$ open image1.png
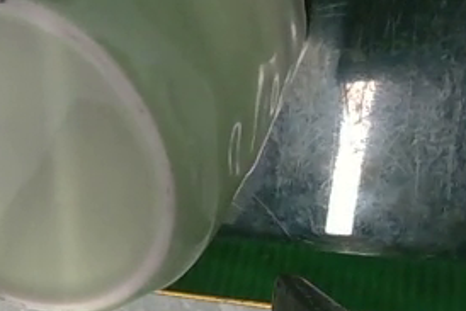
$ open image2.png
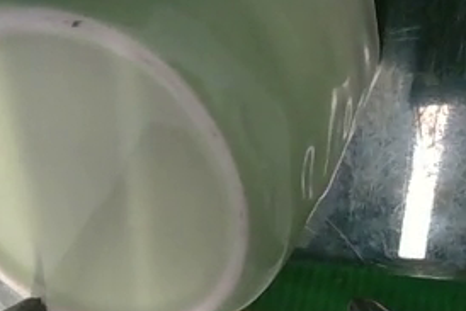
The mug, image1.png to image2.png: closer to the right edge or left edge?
right edge
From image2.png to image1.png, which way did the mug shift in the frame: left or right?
left
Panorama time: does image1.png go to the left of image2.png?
no
